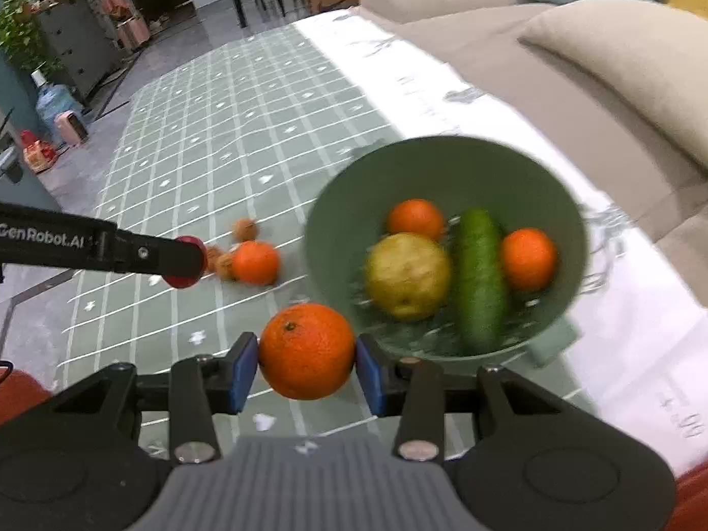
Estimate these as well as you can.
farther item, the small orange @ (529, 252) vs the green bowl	the green bowl
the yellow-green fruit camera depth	24.4 cm
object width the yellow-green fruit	5.9 cm
